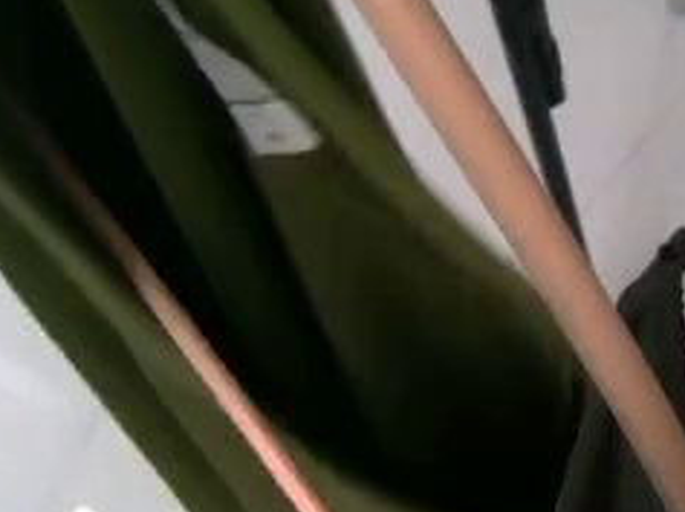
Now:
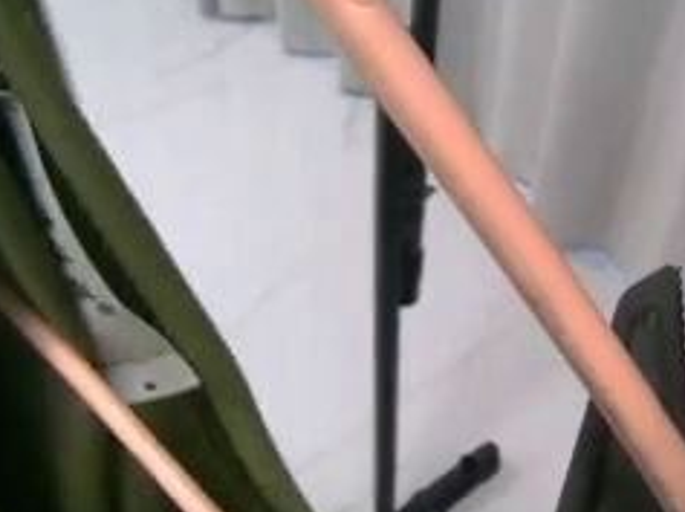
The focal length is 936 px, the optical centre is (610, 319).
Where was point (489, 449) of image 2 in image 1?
out of view
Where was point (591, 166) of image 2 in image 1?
out of view
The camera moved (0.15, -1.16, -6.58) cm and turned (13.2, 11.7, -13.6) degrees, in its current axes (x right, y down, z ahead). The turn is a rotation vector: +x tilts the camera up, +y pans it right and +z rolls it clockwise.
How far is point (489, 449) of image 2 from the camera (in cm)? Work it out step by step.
In image 1: out of view, so can't triangulate
Depth ≈ 127.7 cm
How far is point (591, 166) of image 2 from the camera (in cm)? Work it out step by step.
In image 1: out of view, so can't triangulate
Depth ≈ 147.0 cm
